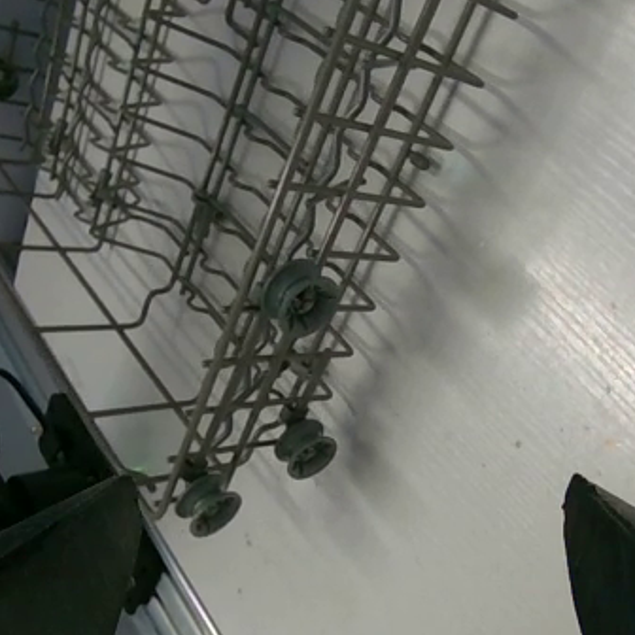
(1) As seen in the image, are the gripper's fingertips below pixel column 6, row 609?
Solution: No.
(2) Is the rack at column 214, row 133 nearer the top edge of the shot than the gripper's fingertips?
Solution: Yes.
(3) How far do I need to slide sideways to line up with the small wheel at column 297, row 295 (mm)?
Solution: 29 millimeters to the left.
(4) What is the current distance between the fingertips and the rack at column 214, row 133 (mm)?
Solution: Around 375 millimeters.
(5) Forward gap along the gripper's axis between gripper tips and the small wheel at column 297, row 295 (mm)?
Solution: Around 161 millimeters.
